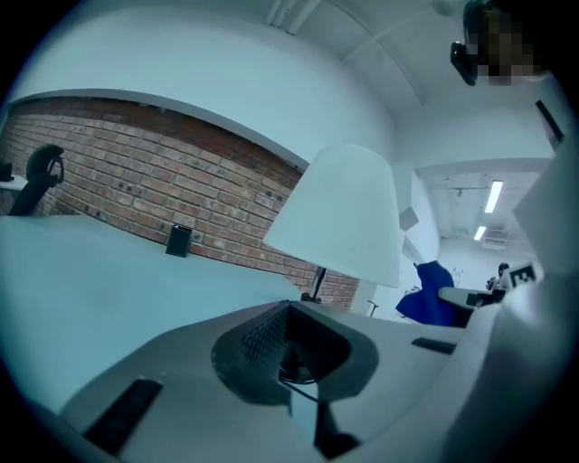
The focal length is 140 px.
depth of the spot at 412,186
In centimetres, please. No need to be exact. 104
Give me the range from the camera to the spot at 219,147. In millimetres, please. 625
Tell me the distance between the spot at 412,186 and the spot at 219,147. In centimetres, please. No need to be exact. 165
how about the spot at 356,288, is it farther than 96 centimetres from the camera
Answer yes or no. Yes.
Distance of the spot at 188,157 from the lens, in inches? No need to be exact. 22
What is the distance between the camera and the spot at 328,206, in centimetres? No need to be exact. 15
